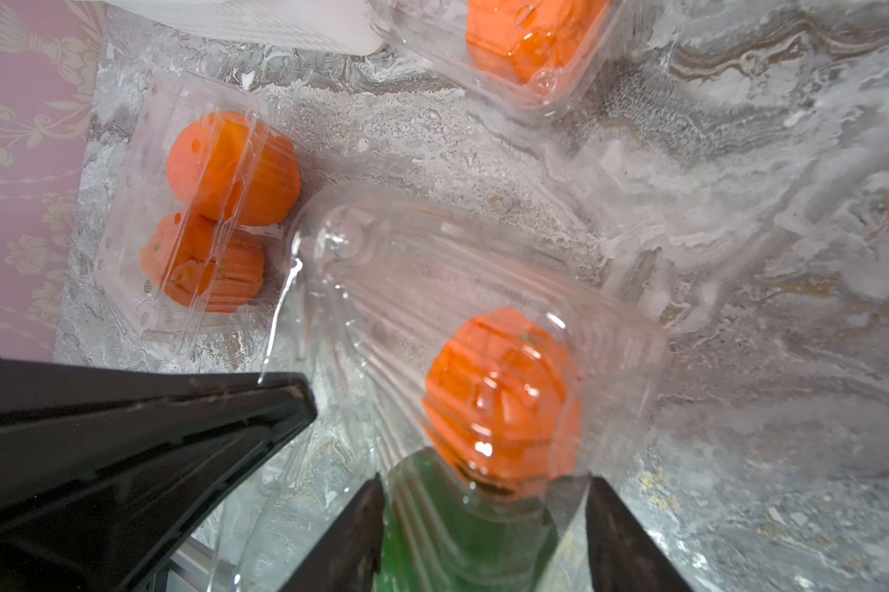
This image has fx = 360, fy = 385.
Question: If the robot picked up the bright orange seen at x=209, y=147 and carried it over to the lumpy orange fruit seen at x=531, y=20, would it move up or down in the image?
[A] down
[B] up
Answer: [B]

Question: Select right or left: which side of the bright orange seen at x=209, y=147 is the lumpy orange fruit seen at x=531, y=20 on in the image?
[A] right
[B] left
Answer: [A]

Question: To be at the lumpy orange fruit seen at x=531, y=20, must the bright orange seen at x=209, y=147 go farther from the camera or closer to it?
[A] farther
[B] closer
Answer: [B]

